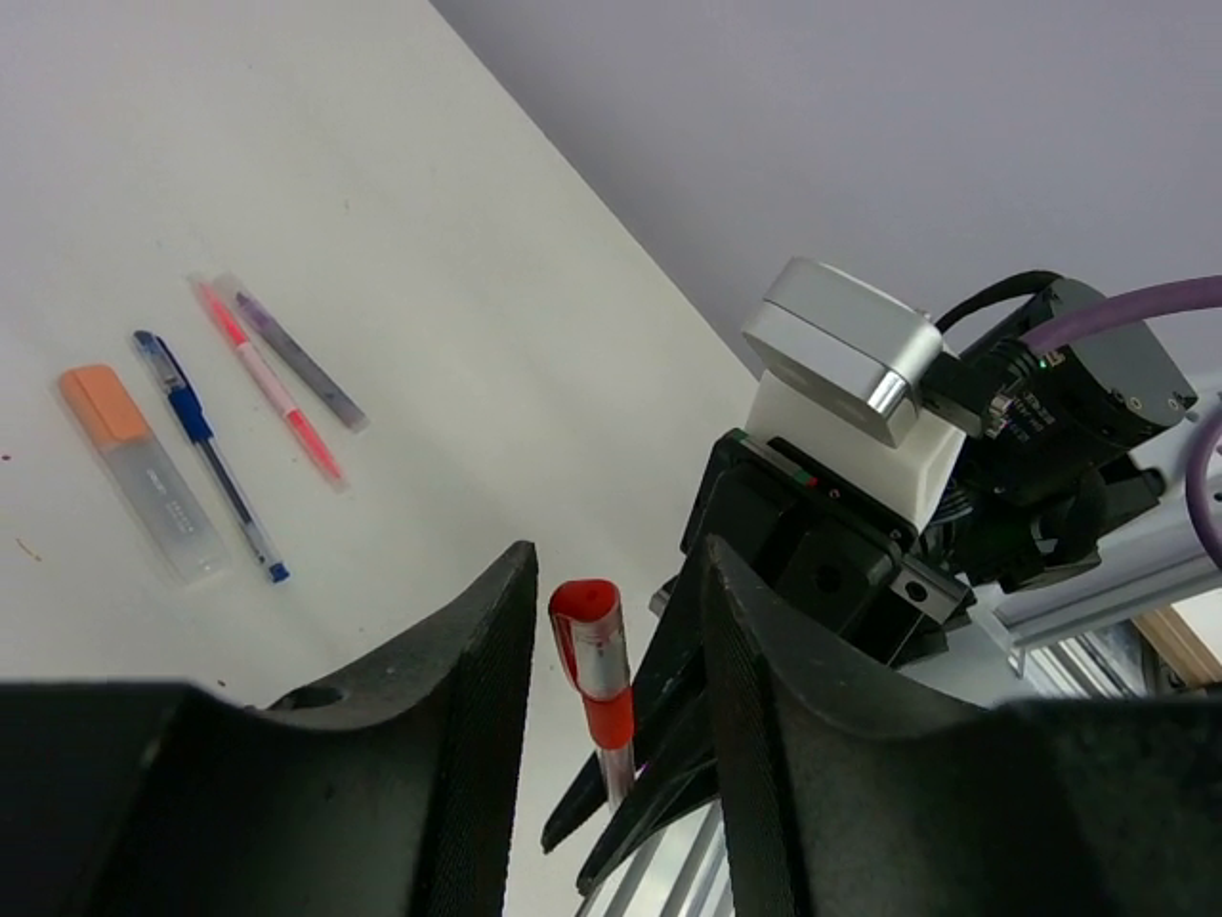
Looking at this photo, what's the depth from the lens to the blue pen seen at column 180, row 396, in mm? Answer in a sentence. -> The blue pen seen at column 180, row 396 has a depth from the camera of 382 mm.
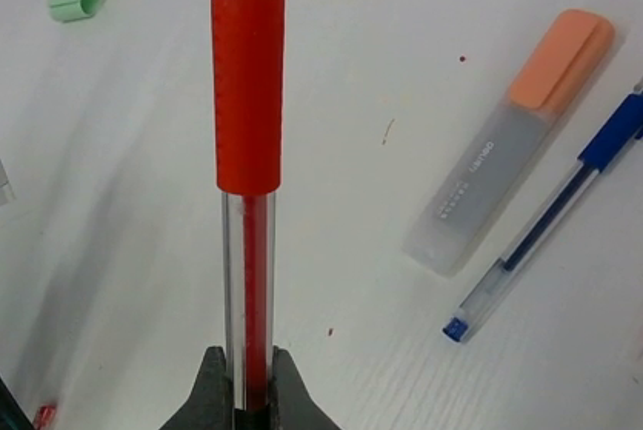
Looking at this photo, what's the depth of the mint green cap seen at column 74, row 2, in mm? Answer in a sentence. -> The mint green cap seen at column 74, row 2 has a depth from the camera of 429 mm.
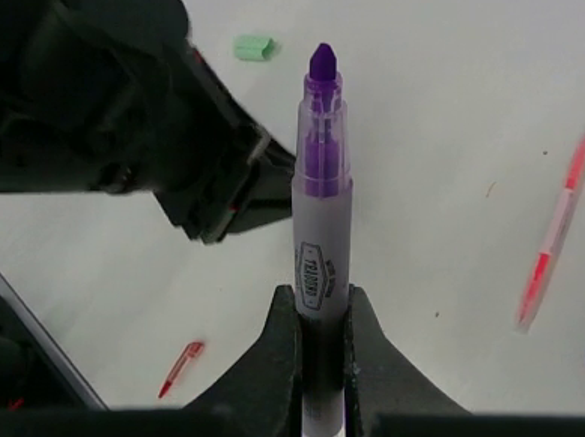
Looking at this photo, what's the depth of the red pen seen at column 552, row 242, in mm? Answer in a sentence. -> The red pen seen at column 552, row 242 has a depth from the camera of 377 mm.
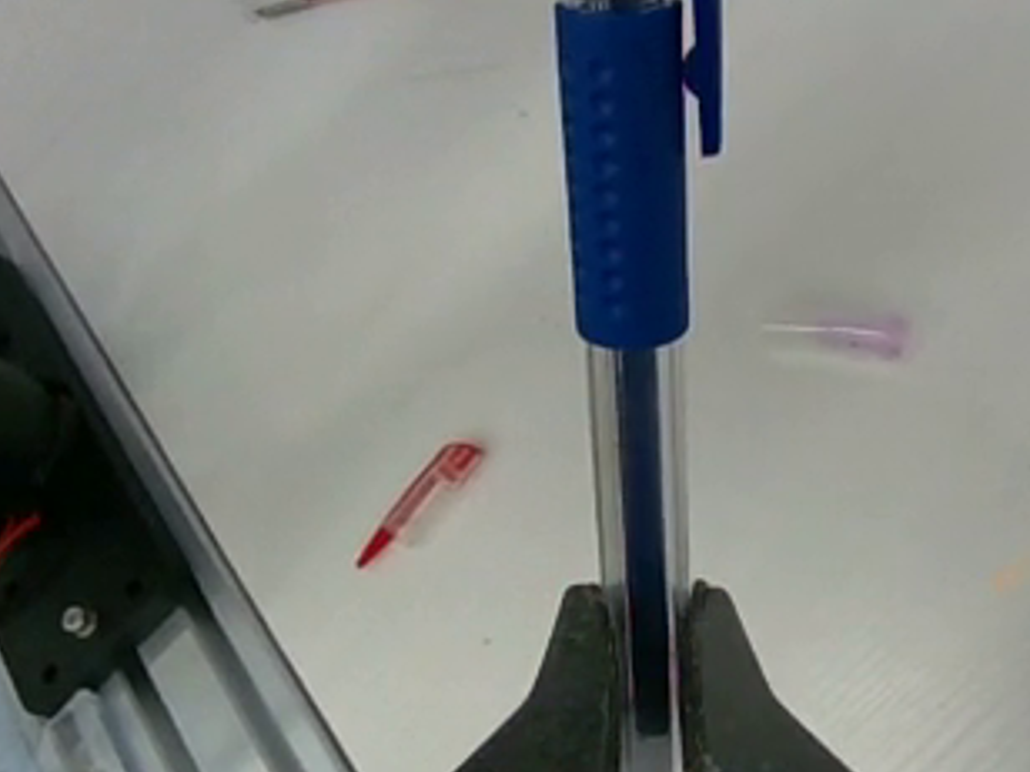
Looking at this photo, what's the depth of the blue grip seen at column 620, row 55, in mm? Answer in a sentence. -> The blue grip seen at column 620, row 55 has a depth from the camera of 94 mm.
